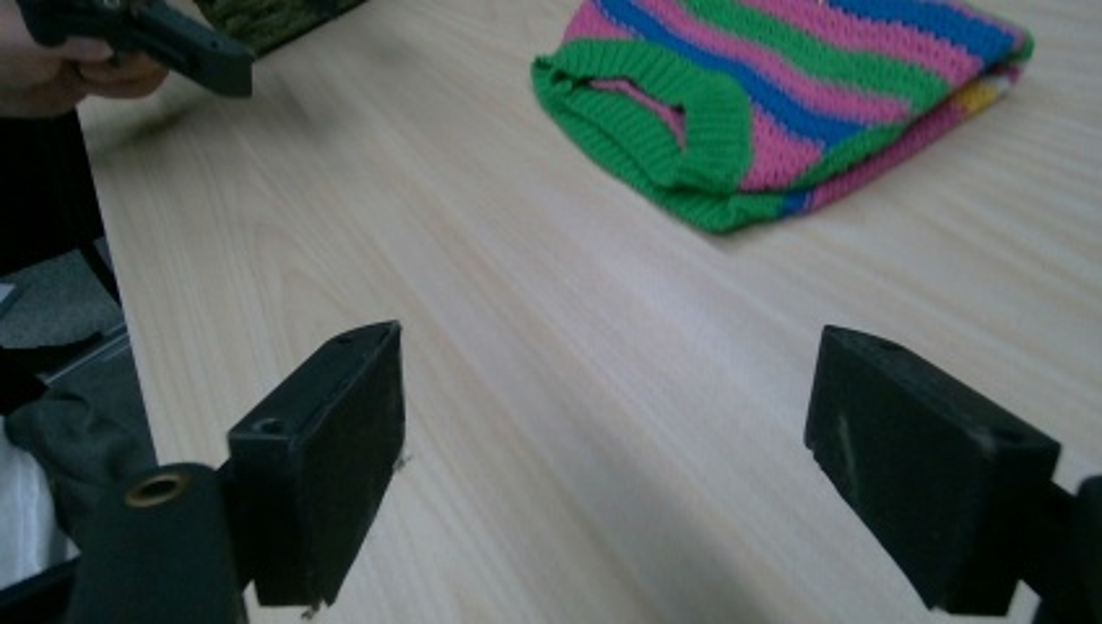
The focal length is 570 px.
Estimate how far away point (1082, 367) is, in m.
0.146
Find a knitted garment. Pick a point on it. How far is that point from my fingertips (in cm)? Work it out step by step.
Where the fingertips would meet: pixel (594, 344), depth ≈ 11.2 cm
Knitted garment: pixel (744, 105), depth ≈ 20.8 cm
Ahead = object depth - fingertip depth = 20.8 - 11.2 = 9.6 cm
Right of the fingertips ≈ 6.3 cm
Down from the fingertips ≈ -8.3 cm
Straight-line distance = √(ahead² + right² + down²) = √(9.6² + 6.3² + (-8.3)²) = 14.2 cm
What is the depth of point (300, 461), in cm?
6.4
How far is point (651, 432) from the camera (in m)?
0.162
